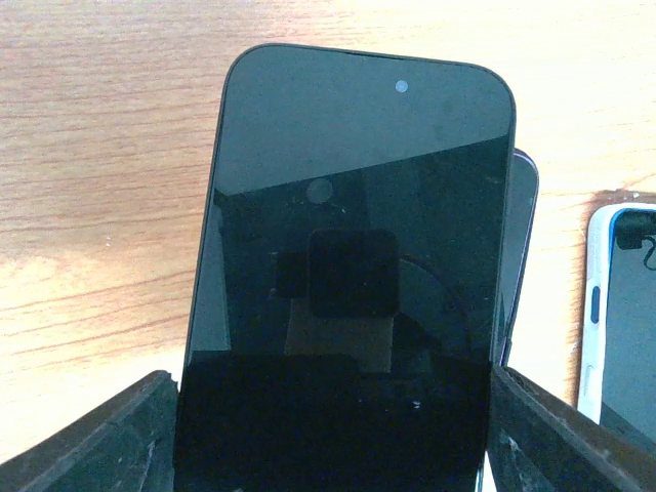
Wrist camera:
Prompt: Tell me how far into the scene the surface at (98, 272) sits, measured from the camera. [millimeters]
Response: 155 millimeters

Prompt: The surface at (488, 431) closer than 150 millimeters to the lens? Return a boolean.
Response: True

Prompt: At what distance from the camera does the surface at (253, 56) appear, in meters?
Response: 0.094 meters

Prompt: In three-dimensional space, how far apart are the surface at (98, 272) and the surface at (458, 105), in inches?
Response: 5.6 inches

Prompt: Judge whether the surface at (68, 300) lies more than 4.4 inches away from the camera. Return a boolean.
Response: True

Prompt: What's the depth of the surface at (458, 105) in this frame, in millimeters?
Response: 94 millimeters

